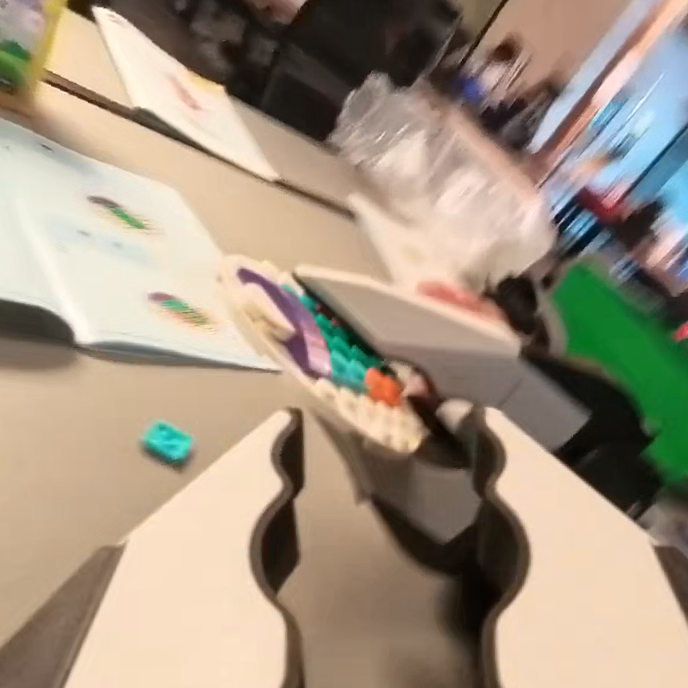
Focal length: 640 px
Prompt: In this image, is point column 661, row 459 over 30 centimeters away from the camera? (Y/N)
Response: Y

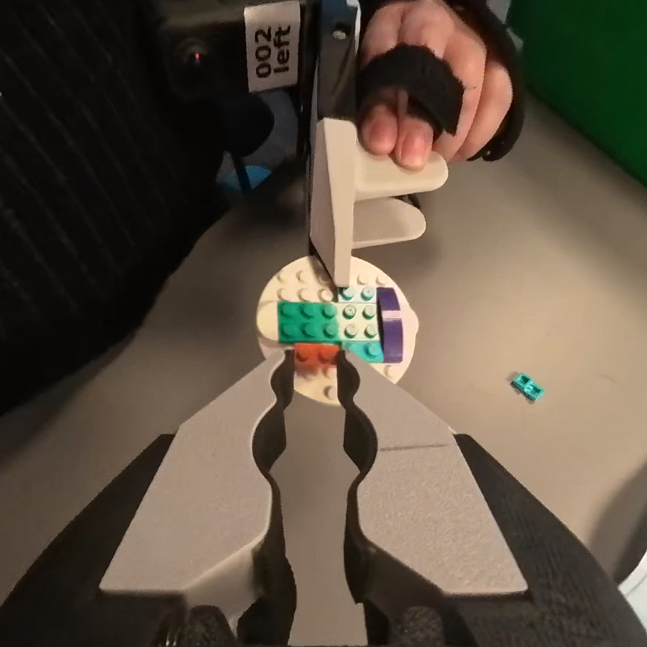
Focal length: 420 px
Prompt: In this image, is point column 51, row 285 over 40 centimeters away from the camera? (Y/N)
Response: N

